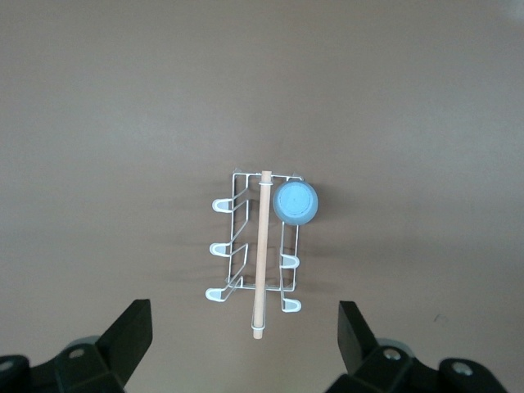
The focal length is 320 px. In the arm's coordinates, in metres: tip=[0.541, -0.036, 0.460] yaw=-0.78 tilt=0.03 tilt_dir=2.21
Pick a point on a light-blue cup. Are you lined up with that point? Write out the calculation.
Light-blue cup: pixel (295, 200)
Going straight down, the gripper lands at: (264, 227)
Gap right in the picture ≈ 0.046 m
Gap up in the picture ≈ 0.034 m
Picture right, in the arm's axes = (cos(yaw), sin(yaw)) = (cos(-0.78), sin(-0.78)) = (0.711, -0.703)
Picture up, in the arm's axes = (-sin(yaw), cos(yaw)) = (0.703, 0.711)
Move = gap right × picture right + gap up × picture up = 0.046 × (0.711, -0.703) + 0.034 × (0.703, 0.711) = (0.057, -0.008) m
Goal = tip + move = (0.541, -0.036) + (0.057, -0.008) = (0.598, -0.044) m
Length of the move = √(0.057² + (-0.008)²) = 0.058 m
Lined up (within 0.02 m)? 0.058 ≥ 0.02, so no
